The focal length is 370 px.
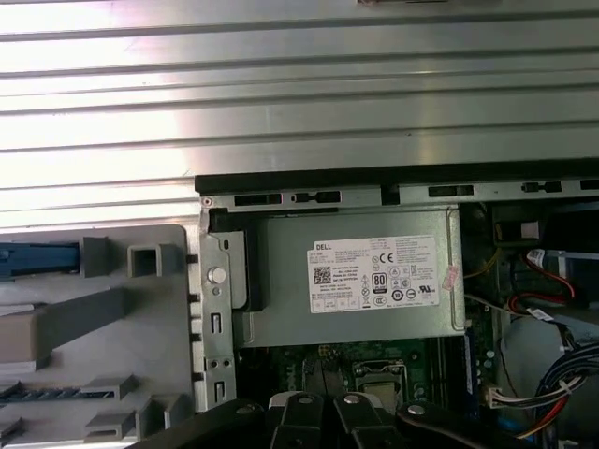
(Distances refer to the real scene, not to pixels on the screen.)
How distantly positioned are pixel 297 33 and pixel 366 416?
380 millimetres

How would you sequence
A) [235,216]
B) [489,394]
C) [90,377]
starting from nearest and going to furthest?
[235,216], [489,394], [90,377]

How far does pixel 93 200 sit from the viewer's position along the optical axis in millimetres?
376

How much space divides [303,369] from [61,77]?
38.6 cm

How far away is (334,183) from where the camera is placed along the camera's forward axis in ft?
0.690

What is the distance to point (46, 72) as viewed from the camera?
1.242 ft

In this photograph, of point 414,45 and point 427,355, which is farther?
point 414,45

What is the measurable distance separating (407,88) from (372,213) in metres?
0.224

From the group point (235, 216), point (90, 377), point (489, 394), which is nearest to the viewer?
point (235, 216)

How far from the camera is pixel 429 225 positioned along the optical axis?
0.222 m

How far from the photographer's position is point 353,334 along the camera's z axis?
22.0 centimetres

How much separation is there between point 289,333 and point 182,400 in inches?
8.23

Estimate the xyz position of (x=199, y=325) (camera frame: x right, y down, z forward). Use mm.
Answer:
(-99, 97, 374)

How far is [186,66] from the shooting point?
38.1 centimetres

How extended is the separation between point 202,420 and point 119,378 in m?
0.317

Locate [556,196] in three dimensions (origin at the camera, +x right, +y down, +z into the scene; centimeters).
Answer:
(15.2, -1.9, 21.6)

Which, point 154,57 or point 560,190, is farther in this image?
point 154,57

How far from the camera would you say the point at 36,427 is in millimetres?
361

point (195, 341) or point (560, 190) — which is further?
point (195, 341)

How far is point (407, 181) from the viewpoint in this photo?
21.2cm

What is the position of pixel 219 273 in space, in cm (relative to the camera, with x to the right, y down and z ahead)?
(-4.4, 2.5, 20.7)

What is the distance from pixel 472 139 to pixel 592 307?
0.620 ft

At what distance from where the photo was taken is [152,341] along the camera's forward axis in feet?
1.204
